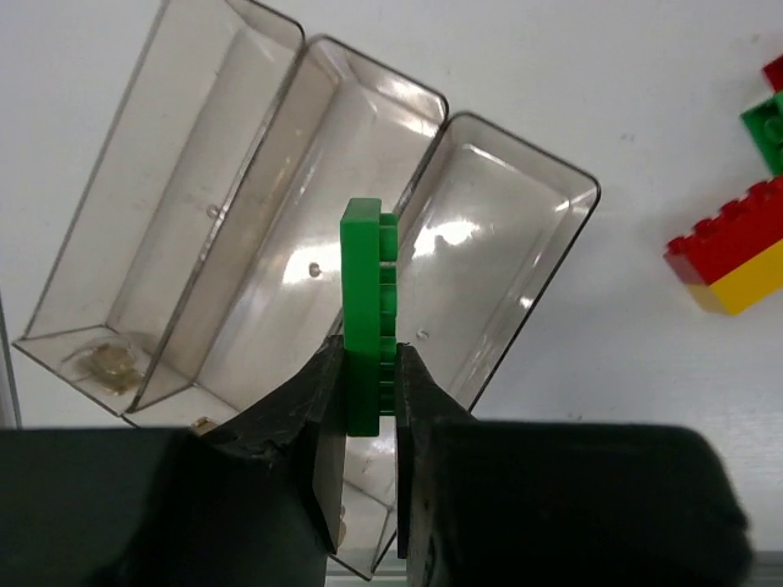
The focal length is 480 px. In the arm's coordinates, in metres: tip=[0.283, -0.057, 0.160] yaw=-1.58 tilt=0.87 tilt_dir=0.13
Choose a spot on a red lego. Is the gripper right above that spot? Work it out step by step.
Red lego: pixel (724, 241)
Spot straight below the gripper: (371, 351)
Gap right in the picture ≈ 0.152 m
Gap up in the picture ≈ 0.043 m
Picture right, in the arm's axes = (cos(yaw), sin(yaw)) = (cos(-1.58), sin(-1.58)) = (-0.009, -1.000)
Picture up, in the arm's axes = (-sin(yaw), cos(yaw)) = (1.000, -0.009)
Move = gap right * picture right + gap up * picture up = 0.152 * (-0.009, -1.000) + 0.043 * (1.000, -0.009) = (0.042, -0.152) m
New position = tip + move = (0.283, -0.057) + (0.042, -0.152) = (0.325, -0.209) m
Distance to move = sqrt(0.042^2 + (-0.152)^2) = 0.158 m
Lined up (within 0.02 m)? 0.158 >= 0.02, so no
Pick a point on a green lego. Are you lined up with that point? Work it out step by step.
Green lego: pixel (368, 231)
Spot straight below the gripper: (371, 351)
Gap right in the picture ≈ 0.006 m
Gap up in the picture ≈ 0.033 m
Picture right, in the arm's axes = (cos(yaw), sin(yaw)) = (cos(-1.58), sin(-1.58)) = (-0.009, -1.000)
Picture up, in the arm's axes = (-sin(yaw), cos(yaw)) = (1.000, -0.009)
Move = gap right * picture right + gap up * picture up = 0.006 * (-0.009, -1.000) + 0.033 * (1.000, -0.009) = (0.033, -0.006) m
New position = tip + move = (0.283, -0.057) + (0.033, -0.006) = (0.316, -0.063) m
Distance to move = sqrt(0.033^2 + (-0.006)^2) = 0.034 m
Lined up (within 0.02 m)? 0.034 >= 0.02, so no
